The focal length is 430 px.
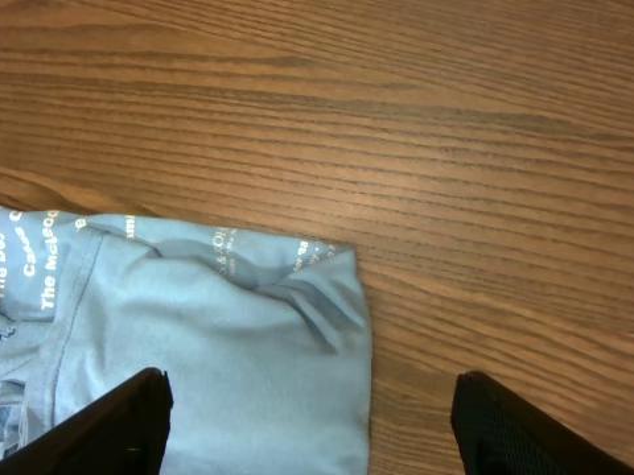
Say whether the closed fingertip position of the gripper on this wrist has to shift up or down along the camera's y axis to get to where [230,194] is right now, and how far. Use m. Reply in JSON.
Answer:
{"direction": "up", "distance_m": 0.062}

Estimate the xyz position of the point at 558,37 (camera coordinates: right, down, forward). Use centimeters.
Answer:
(15.3, -12.7, 27.2)

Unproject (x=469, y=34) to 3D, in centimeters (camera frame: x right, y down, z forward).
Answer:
(9.8, -13.0, 27.5)

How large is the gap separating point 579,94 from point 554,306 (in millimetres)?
135

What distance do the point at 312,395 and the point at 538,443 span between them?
0.640 ft

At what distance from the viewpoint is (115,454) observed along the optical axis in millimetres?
70

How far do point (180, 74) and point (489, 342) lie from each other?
26.4cm

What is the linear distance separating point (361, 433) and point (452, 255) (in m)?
0.12

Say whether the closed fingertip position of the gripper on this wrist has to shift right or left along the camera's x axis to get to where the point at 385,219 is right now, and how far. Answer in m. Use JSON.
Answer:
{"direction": "right", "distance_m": 0.045}

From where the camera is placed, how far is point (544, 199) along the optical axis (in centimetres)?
26.9

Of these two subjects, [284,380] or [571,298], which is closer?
[284,380]

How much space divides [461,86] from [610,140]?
0.10 metres

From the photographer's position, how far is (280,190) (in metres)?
0.28

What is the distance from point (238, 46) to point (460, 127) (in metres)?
0.15

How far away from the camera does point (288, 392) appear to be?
0.24 m

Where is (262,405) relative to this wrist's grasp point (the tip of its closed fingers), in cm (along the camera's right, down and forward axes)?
(-2.9, 6.1, 14.6)

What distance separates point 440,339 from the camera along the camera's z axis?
0.880 feet

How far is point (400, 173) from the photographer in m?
0.27

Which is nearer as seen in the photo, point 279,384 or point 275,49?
point 279,384

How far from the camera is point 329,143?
27.6 cm

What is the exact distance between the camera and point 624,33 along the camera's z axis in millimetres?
270

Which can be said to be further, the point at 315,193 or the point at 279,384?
the point at 315,193

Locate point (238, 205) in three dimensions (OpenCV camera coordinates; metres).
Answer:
(-0.051, -0.021, 0.277)

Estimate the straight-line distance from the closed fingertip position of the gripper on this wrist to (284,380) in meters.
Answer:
0.16

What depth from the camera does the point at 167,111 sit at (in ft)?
0.92
